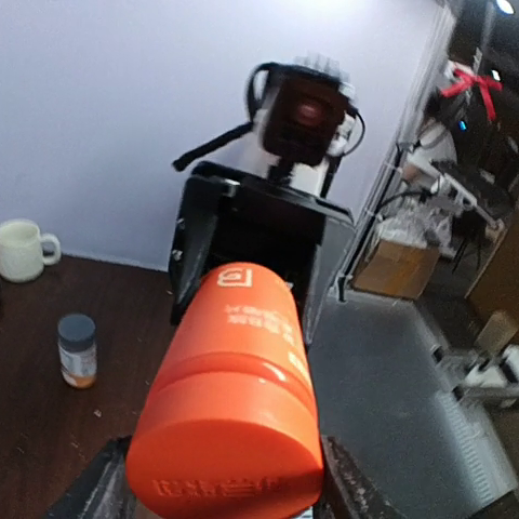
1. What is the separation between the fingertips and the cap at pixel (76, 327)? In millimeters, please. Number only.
409
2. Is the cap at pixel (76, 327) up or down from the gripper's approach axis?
down
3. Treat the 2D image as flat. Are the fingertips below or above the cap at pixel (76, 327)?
below
